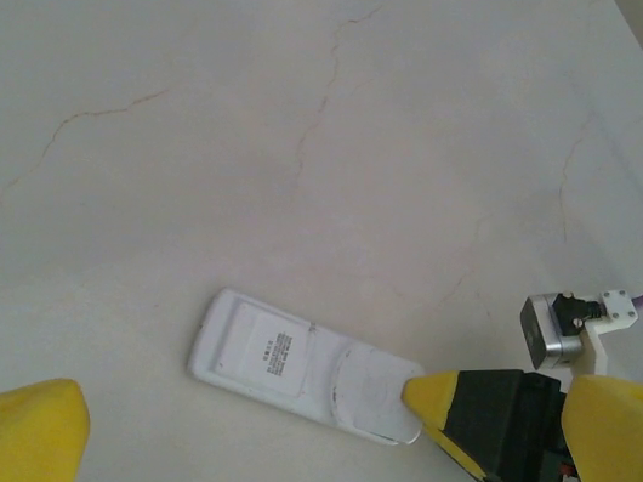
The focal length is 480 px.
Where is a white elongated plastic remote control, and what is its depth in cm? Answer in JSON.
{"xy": [257, 351], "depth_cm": 28.3}
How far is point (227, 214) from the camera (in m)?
0.317
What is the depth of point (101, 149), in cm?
29.8
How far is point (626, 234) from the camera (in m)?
0.482
